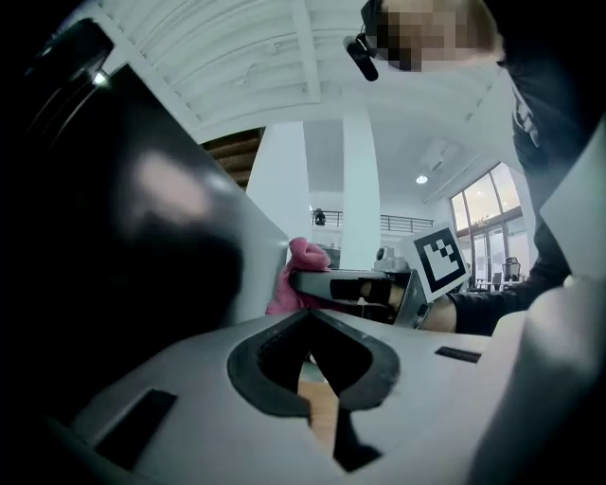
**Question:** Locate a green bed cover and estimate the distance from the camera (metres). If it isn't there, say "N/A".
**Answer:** N/A

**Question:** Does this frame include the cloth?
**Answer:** Yes

